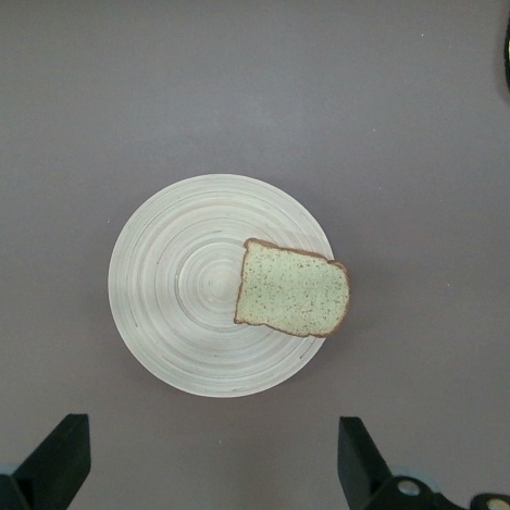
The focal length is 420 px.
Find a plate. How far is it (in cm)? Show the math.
Location: (175, 269)
Endpoints: (206, 396), (230, 174)
Apparent size = sqrt((230 - 206)^2 + (396 - 174)^2) = 223 px
Physical size: about 30.0 cm
Distance from the camera = focal length * physical size / apparent size = 420 * 30.0 / 223 = 56.5 cm
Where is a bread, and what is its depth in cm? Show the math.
Location: (294, 290)
Endpoints: (241, 280), (348, 302)
Apparent size = sqrt((348 - 241)^2 + (302 - 280)^2) = 109 px
Physical size: about 13.8 cm
Distance from the camera = focal length * physical size / apparent size = 420 * 13.8 / 109 = 53.2 cm
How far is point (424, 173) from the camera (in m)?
0.552
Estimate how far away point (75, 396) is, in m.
0.613
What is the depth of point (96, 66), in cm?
53.3
